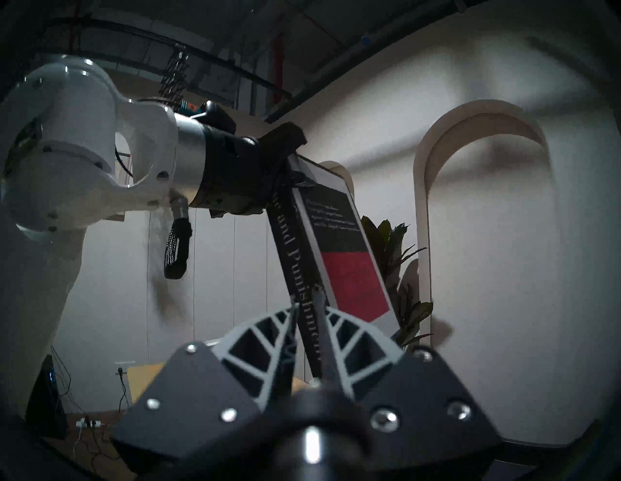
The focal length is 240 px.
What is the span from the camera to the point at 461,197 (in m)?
1.457

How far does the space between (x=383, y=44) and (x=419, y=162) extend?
1.134 meters

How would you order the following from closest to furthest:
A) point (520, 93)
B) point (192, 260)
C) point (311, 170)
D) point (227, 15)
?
point (311, 170) < point (520, 93) < point (192, 260) < point (227, 15)

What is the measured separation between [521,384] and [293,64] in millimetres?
4373

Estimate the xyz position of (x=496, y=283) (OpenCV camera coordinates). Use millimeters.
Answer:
(1125, 250, 1270)

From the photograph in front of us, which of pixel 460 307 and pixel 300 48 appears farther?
pixel 300 48

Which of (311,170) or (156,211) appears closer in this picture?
(311,170)

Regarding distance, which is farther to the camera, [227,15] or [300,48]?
[300,48]

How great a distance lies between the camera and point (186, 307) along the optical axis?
2062 millimetres

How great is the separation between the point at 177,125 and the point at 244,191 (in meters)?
0.081

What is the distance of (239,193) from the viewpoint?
0.724 ft

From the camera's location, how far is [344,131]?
2009 millimetres

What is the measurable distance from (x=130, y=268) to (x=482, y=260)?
2575mm

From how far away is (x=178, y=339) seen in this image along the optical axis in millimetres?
1976

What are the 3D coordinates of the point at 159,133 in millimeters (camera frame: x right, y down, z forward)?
(-111, -81, 161)

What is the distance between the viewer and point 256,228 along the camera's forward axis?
8.665ft

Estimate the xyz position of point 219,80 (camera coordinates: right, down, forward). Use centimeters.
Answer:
(-141.7, -259.2, 347.5)

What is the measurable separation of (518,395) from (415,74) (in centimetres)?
220.8

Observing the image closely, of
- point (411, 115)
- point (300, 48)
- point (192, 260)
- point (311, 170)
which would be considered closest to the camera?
point (311, 170)

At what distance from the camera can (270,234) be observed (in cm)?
270.0

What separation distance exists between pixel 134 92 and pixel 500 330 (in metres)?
3.604

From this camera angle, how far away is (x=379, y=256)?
1403mm

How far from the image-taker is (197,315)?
2.120m
